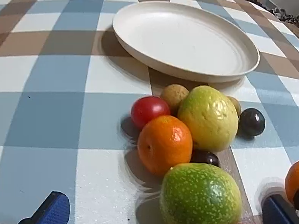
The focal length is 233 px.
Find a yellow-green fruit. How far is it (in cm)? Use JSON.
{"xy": [208, 117], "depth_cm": 16.3}
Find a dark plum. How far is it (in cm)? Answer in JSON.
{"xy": [251, 123], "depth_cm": 20.7}
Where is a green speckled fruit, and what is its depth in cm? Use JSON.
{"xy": [201, 202], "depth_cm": 11.6}
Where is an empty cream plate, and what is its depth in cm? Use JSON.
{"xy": [184, 42], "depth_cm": 30.4}
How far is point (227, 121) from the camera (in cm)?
16.5
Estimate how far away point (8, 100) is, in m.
0.186
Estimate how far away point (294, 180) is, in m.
0.150
